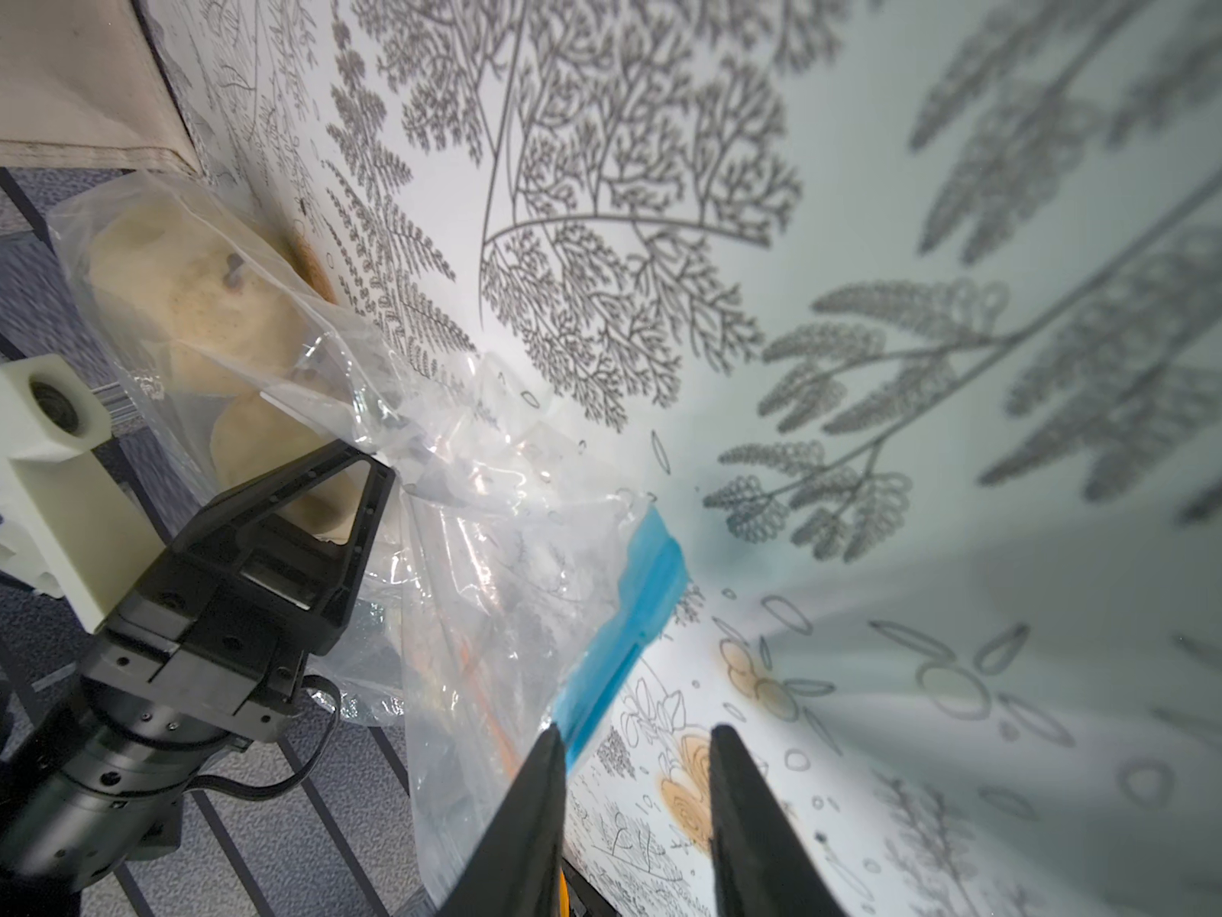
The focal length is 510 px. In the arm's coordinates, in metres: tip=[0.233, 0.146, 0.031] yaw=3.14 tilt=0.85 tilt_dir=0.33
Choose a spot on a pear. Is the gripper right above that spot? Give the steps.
Pear: at (198, 309)
Where the gripper would land: (717, 667)
Offset right in the image ≈ -0.218 m
Offset up in the image ≈ 0.015 m
Image right, in the arm's axes = (cos(yaw), sin(yaw)) = (cos(3.14), sin(3.14)) = (-1.000, 0.002)
Image up, in the arm's axes = (-sin(yaw), cos(yaw)) = (-0.002, -1.000)
Move = offset right × image right + offset up × image up = -0.218 × (-1.000, 0.002) + 0.015 × (-0.002, -1.000) = (0.218, -0.015) m
Target = tip + move = (0.233, 0.146) + (0.218, -0.015) = (0.451, 0.131) m
Length of the move = √(0.218² + (-0.015)²) = 0.219 m
Lined up (within 0.02 m)? 0.219 ≥ 0.02, so no
